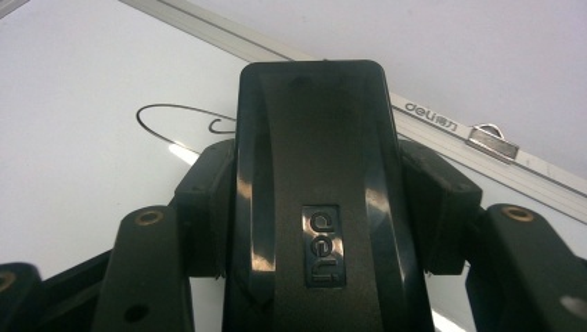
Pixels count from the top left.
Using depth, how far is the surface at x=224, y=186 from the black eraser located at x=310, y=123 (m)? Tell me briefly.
0.031 metres
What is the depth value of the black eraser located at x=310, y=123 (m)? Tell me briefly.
I'd say 0.090 metres.
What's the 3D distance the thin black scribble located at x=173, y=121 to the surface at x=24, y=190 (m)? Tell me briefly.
0.062 metres
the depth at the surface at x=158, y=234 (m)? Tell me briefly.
Looks like 0.061 metres.
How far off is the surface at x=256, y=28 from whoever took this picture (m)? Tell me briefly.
About 0.164 metres.
